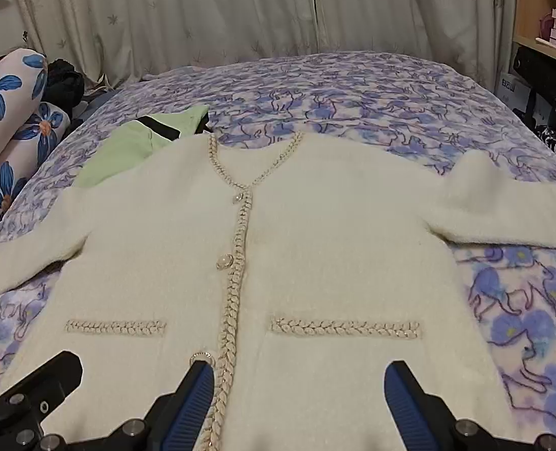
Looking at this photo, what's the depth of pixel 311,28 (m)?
1.232 m
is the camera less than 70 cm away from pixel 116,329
Yes
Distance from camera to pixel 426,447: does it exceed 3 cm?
Yes
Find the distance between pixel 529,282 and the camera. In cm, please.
28.0 cm
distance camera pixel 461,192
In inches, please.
15.0 in
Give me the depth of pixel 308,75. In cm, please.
93.6 cm
